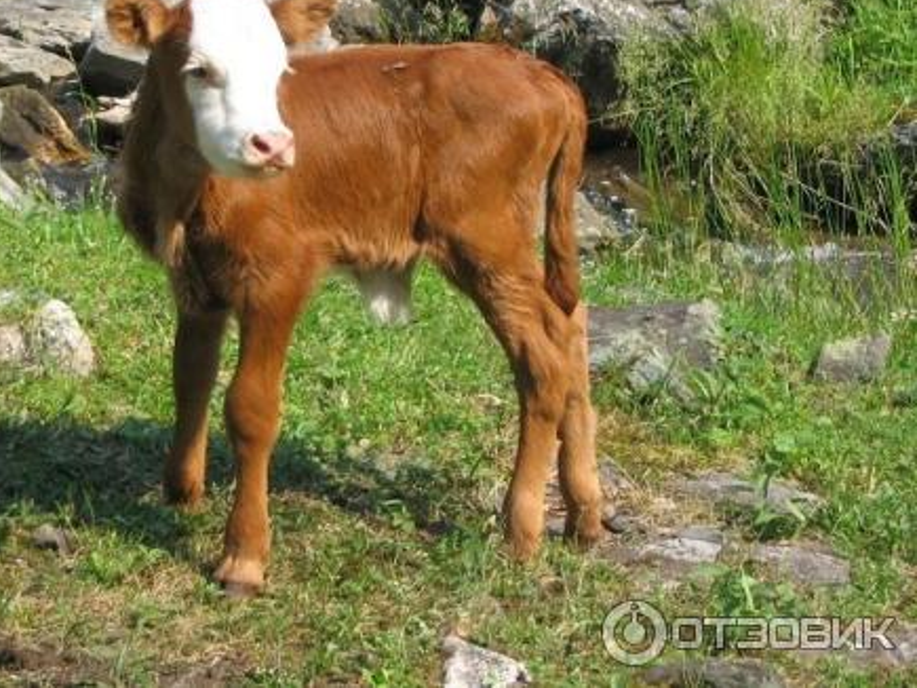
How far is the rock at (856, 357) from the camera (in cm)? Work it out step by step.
Edges: (813, 365), (890, 355)
Actual size ~ 29.8 cm
Apparent size = sqrt((890 - 813)**2 + (365 - 355)**2) = 78 px
Focal length ~ 2230 px
Depth = focal length * actual size / apparent size = 2230 * 29.8 / 78 = 852.0 cm
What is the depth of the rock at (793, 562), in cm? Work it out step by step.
Edges: (748, 557), (850, 571)
Actual size ~ 30.9 cm
Apparent size = sqrt((850 - 748)**2 + (571 - 557)**2) = 103 px
Depth = focal length * actual size / apparent size = 2230 * 30.9 / 103 = 669.0 cm
